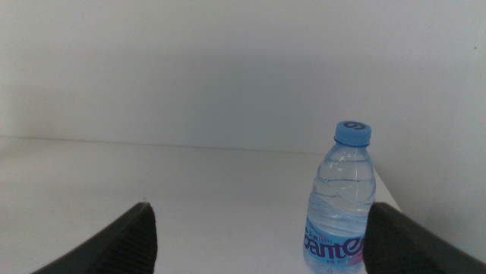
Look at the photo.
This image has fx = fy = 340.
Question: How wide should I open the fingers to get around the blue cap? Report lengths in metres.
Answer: ~0.03 m

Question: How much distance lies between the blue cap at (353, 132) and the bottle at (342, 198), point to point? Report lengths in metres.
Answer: ~0.06 m

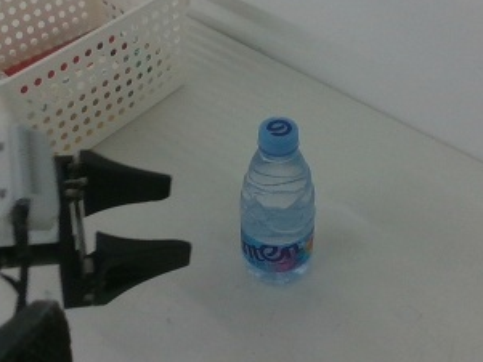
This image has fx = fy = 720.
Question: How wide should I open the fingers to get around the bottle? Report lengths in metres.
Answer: ~0.06 m

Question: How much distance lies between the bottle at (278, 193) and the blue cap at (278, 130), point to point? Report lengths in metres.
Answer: ~0.05 m

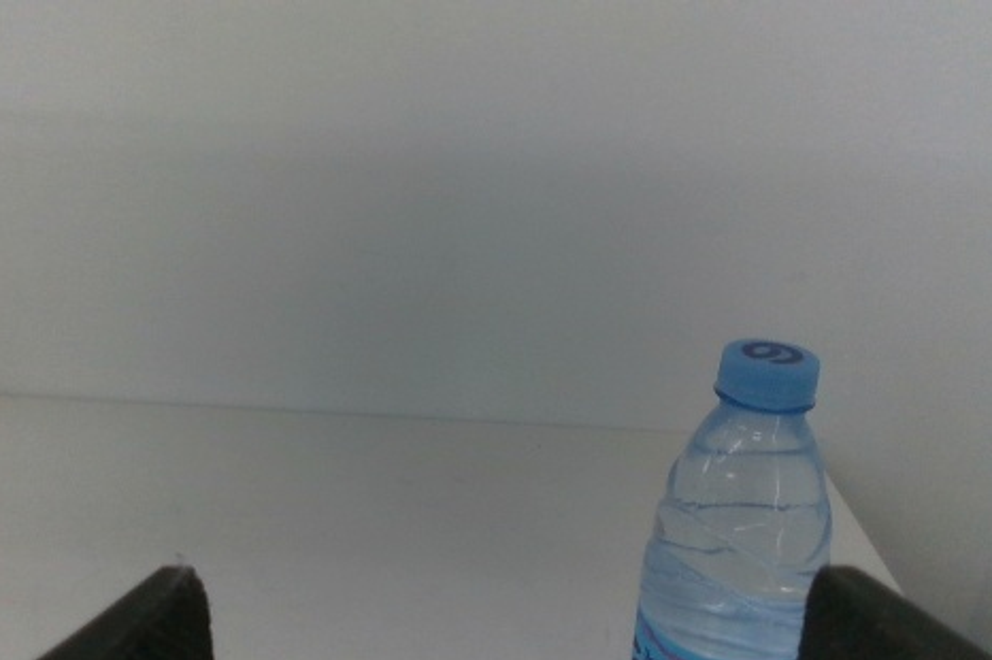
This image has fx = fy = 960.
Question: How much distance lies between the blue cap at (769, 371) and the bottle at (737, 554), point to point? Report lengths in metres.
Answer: ~0.06 m

